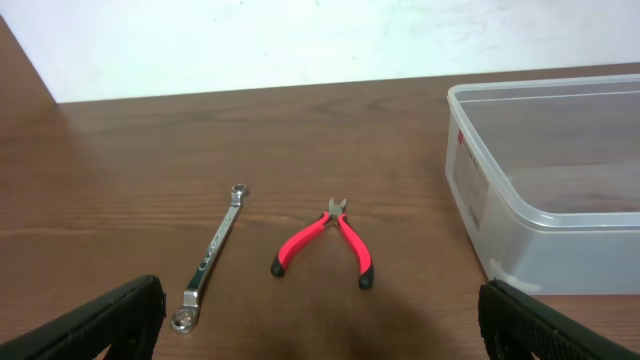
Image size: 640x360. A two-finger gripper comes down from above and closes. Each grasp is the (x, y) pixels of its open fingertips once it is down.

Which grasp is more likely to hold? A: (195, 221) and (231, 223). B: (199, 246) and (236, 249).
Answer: B

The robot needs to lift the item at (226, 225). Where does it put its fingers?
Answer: [[202, 246], [233, 247]]

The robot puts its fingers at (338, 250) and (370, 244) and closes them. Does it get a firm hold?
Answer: Yes

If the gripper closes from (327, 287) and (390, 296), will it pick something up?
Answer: No

